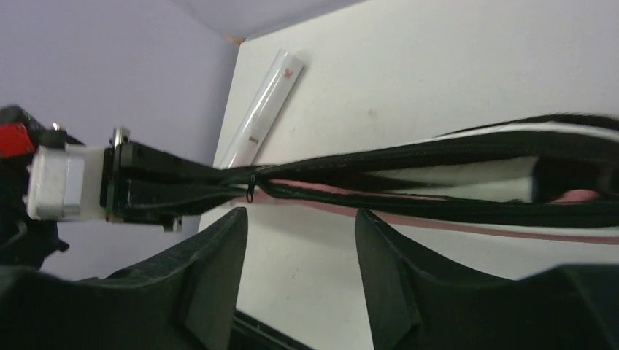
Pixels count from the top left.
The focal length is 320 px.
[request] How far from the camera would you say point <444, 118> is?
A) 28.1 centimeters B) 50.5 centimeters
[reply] B
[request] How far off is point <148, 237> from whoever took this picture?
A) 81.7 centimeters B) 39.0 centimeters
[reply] A
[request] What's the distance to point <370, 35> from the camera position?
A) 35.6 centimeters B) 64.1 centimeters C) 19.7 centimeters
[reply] B
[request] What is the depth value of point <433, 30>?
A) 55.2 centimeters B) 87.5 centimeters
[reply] A
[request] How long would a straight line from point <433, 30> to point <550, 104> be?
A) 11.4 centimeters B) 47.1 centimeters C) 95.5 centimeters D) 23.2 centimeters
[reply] D
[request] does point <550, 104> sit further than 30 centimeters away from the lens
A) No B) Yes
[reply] B
